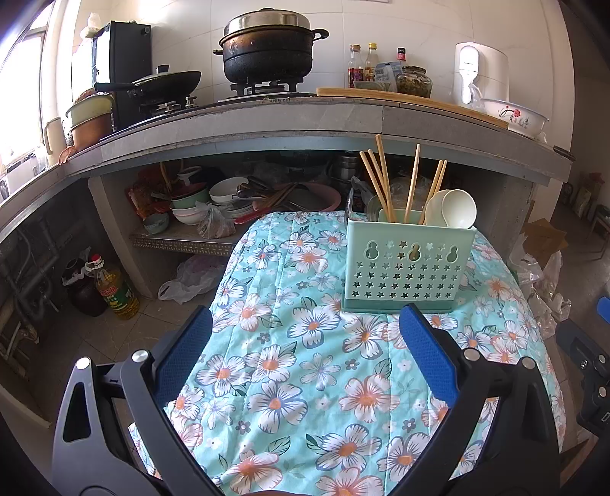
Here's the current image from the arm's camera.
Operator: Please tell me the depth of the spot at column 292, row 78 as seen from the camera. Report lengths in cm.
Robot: 57.4 centimetres
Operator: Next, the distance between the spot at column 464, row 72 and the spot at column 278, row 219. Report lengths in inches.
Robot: 30.7 inches
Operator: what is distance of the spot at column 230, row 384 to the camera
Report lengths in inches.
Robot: 9.7 inches
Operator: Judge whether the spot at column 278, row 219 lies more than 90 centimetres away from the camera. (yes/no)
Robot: No
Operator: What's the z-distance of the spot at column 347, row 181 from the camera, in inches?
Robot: 34.8 inches
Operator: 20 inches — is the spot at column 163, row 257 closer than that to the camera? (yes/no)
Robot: No
